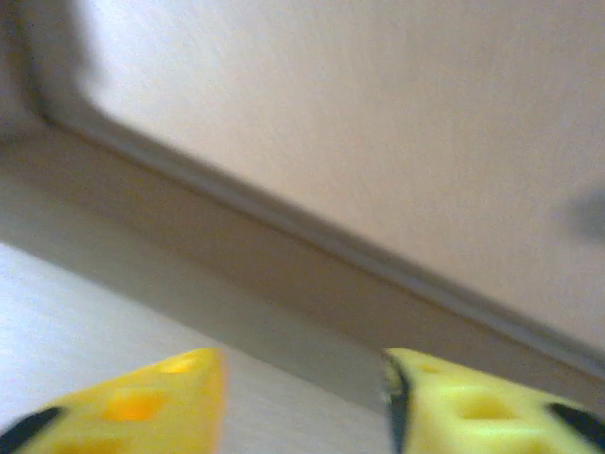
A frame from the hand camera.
<question>How much distance lies between the surface at (231,291) and the surface at (436,333), point to point? I need it in inches.</question>
<answer>approx. 7.0 in</answer>
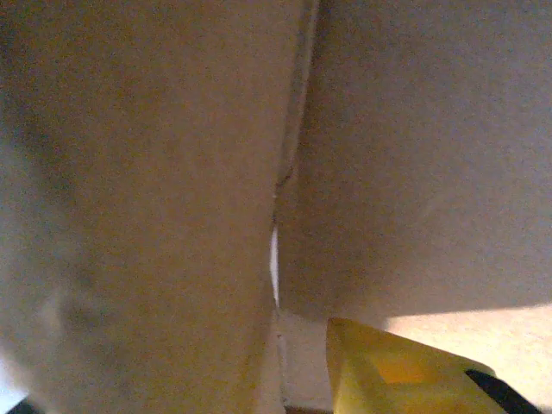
<question>How much distance lies between the surface at (289,131) and the surface at (363,342), point to point? I need it in inches.</question>
<answer>approx. 2.7 in</answer>
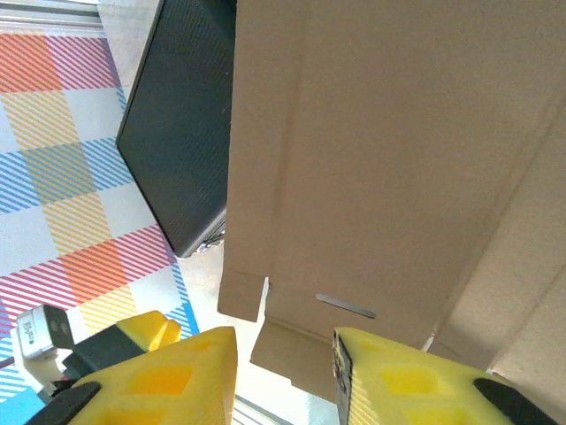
<question>How much distance lies between the surface at (31,347) and the surface at (225,35), point to point? I need it in inches.</question>
<answer>approx. 12.1 in</answer>
